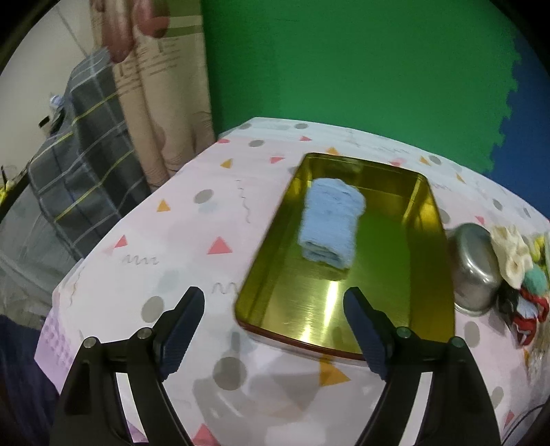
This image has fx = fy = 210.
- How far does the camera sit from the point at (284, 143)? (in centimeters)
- 39.5cm.
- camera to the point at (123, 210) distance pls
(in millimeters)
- 562mm.
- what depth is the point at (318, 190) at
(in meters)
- 0.238m.
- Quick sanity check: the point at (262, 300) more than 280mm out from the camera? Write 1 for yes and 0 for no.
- 0
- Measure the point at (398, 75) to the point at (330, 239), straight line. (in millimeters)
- 392mm.
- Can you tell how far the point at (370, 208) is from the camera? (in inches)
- 10.1in.
